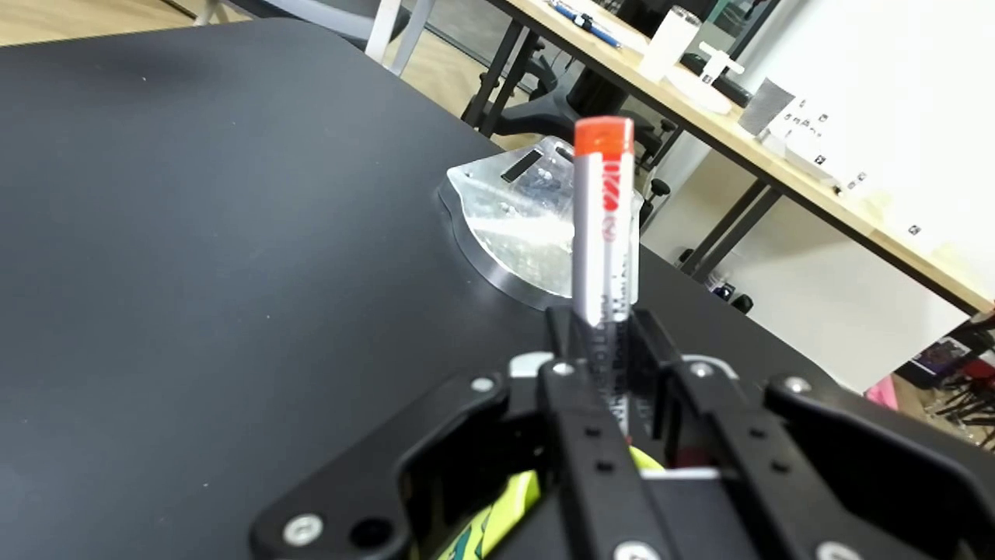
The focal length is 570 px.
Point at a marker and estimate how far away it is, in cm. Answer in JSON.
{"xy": [602, 133], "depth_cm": 16.0}
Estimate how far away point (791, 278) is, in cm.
204.5
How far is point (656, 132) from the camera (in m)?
2.795
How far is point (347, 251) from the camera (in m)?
0.375
